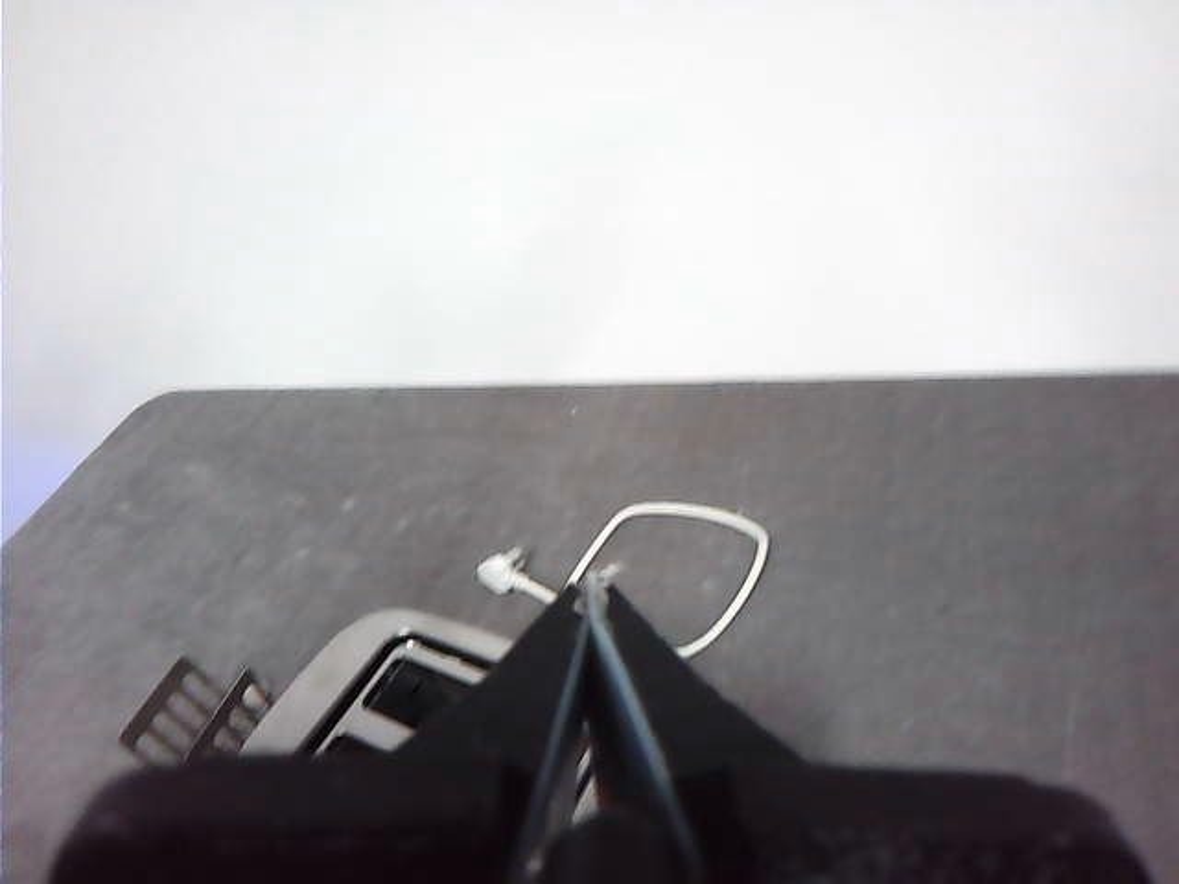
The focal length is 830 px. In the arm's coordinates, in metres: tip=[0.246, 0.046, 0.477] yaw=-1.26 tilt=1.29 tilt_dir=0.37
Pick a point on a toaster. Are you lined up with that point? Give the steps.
Toaster: at (398, 671)
Going straight down, the gripper lands: below the picture
Offset right in the picture: about -0.176 m
Offset up in the picture: about 0.214 m
Picture right, in the arm's axes = (cos(yaw), sin(yaw)) = (cos(-1.26), sin(-1.26)) = (0.306, -0.952)
Picture up, in the arm's axes = (-sin(yaw), cos(yaw)) = (0.952, 0.306)
Move = offset right * picture right + offset up * picture up = -0.176 * (0.306, -0.952) + 0.214 * (0.952, 0.306) = (0.150, 0.233) m
New position = tip + move = (0.246, 0.046) + (0.150, 0.233) = (0.396, 0.279) m
Distance to move = sqrt(0.150^2 + 0.233^2) = 0.277 m
Lined up (within 0.02 m)? 0.277 >= 0.02, so no
